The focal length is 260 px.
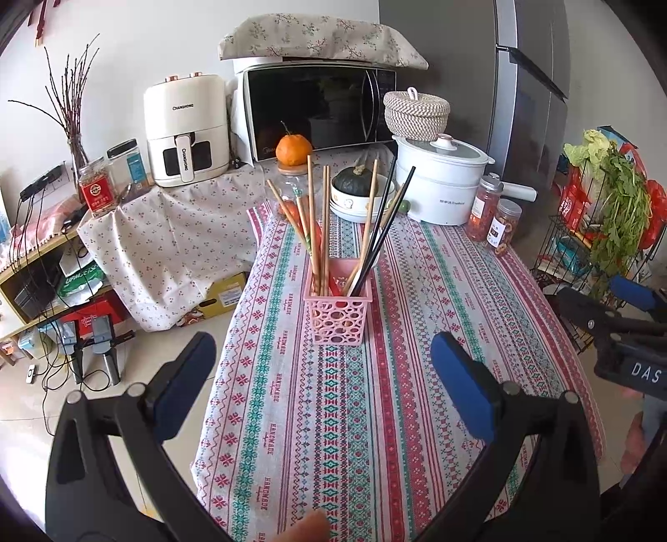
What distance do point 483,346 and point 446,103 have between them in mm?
528

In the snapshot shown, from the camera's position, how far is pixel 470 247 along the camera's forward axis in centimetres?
50.1

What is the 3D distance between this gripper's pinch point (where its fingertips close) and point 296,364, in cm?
21.6

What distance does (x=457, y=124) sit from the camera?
65.5cm

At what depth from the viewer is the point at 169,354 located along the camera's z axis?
64.4 cm

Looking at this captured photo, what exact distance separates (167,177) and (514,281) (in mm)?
842

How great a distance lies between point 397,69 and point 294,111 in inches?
16.71

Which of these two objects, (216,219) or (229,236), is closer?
(216,219)

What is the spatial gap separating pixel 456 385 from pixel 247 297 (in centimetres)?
37.5

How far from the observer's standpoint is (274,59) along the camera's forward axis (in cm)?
44.3

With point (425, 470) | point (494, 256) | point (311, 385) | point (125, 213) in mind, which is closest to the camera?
point (425, 470)

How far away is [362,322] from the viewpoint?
0.307 m

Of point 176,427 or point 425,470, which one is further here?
point 425,470

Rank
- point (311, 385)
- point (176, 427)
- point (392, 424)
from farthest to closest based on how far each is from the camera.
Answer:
point (311, 385), point (392, 424), point (176, 427)

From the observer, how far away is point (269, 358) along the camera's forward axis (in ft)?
1.063

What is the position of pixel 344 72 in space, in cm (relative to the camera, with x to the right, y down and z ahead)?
(5.9, -50.1, 54.1)

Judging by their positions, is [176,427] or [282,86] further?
[282,86]

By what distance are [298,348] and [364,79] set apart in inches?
27.01

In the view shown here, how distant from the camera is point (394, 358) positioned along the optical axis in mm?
319

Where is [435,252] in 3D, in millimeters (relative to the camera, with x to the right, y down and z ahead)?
(232, -20, 490)

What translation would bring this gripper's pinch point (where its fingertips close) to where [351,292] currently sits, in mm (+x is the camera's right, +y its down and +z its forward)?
(36, 3, 181)

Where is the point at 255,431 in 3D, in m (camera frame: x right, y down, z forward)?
(-0.078, 0.197, 0.243)

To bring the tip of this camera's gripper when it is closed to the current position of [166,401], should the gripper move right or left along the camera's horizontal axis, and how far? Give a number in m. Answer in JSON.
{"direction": "left", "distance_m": 0.051}

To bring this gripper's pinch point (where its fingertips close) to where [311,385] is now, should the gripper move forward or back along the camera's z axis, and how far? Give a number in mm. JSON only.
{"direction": "forward", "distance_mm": 163}

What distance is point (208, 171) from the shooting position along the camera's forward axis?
0.595m

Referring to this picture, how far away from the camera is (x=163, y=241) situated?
607mm

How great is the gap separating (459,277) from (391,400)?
0.902ft
